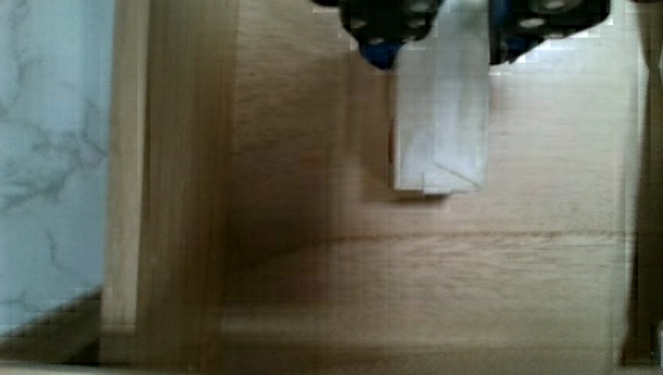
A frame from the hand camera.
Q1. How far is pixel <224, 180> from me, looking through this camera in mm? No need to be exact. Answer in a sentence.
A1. Pixel <224, 180> appears at a camera distance of 186mm.

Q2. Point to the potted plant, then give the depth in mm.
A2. I don't see any potted plant in this image.

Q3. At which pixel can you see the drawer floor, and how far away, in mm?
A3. <469, 282>, 197mm

